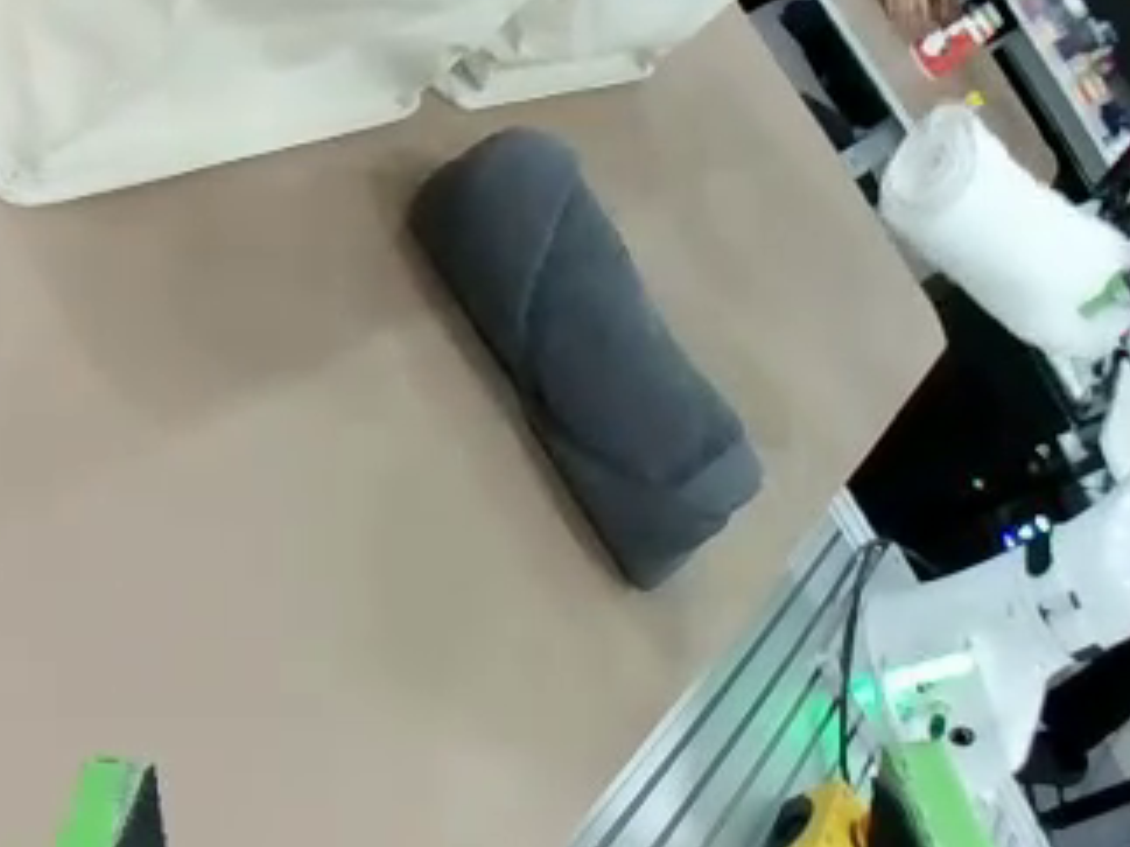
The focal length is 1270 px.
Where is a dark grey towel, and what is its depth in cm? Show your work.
Pixel: (648, 446)
Opposite edges: (465, 152), (706, 539)
Span in pixels = sqrt((706 - 465)**2 + (539 - 152)**2) = 456 px
Physical span ~ 20.8 cm
Depth = focal length * physical span / span in pixels = 1270 * 20.8 / 456 = 57.9 cm
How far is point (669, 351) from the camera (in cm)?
57.9
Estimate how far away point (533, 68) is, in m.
0.720
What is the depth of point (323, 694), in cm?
44.2
